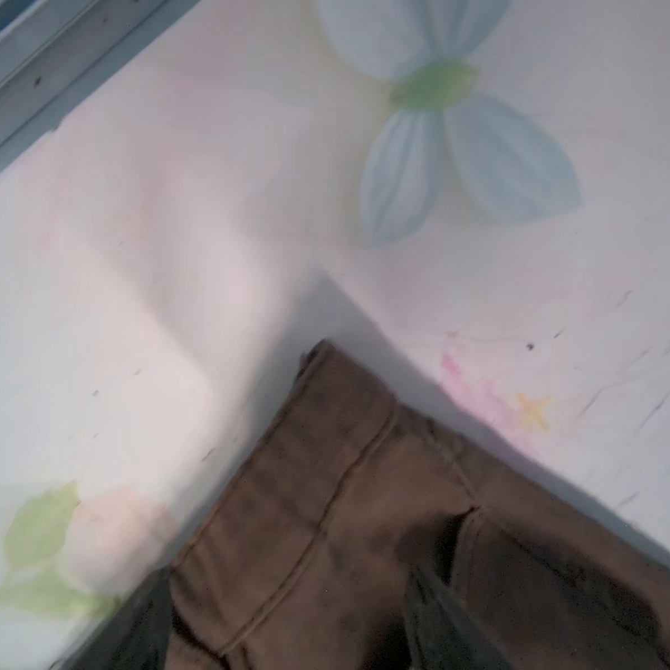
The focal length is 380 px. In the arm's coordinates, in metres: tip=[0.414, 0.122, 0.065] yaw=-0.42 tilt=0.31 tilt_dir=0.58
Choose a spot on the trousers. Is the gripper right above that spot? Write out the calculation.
Trousers: pixel (345, 492)
Going straight down, the gripper lands at: (262, 466)
Offset right in the picture ≈ 0.032 m
Offset up in the picture ≈ -0.010 m
Picture right, in the arm's axes = (cos(yaw), sin(yaw)) = (cos(-0.42), sin(-0.42)) = (0.913, -0.408)
Picture up, in the arm's axes = (-sin(yaw), cos(yaw)) = (0.408, 0.913)
Move = offset right * picture right + offset up * picture up = 0.032 * (0.913, -0.408) + (-0.010) * (0.408, 0.913) = (0.025, -0.022) m
Goal = tip + move = (0.414, 0.122) + (0.025, -0.022) = (0.439, 0.100) m
Length of the move = sqrt(0.025^2 + (-0.022)^2) = 0.033 m
Lined up (within 0.02 m)? 0.033 >= 0.02, so no
